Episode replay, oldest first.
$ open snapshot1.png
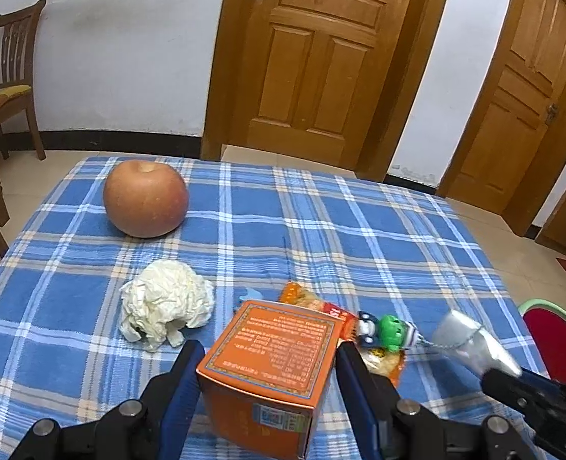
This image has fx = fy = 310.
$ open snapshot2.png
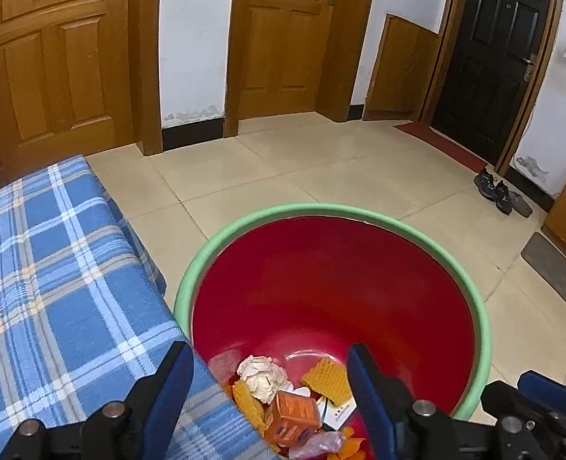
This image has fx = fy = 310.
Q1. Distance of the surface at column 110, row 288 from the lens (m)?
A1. About 0.177 metres

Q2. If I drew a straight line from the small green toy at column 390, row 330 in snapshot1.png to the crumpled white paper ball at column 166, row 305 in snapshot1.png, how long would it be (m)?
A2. About 0.139 metres

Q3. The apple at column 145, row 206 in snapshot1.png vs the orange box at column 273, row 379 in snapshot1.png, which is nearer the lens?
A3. The orange box

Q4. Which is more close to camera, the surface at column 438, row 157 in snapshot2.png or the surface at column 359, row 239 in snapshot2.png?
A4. The surface at column 359, row 239 in snapshot2.png

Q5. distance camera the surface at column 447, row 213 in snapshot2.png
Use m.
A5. About 1.415 metres

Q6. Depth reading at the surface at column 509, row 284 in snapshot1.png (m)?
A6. About 1.340 metres

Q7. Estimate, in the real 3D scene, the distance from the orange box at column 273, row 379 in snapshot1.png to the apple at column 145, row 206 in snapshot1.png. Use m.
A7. About 0.186 metres

